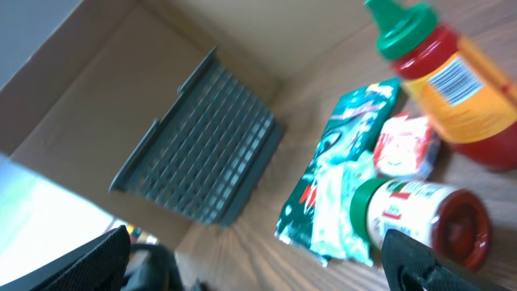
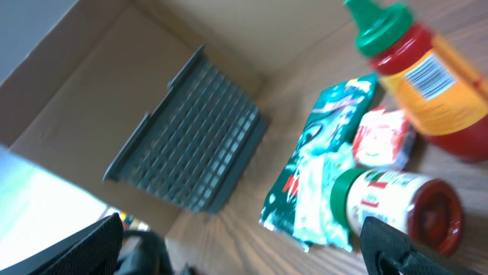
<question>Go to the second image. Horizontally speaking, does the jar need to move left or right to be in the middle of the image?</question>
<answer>left</answer>
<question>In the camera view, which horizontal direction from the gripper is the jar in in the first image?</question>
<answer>right</answer>
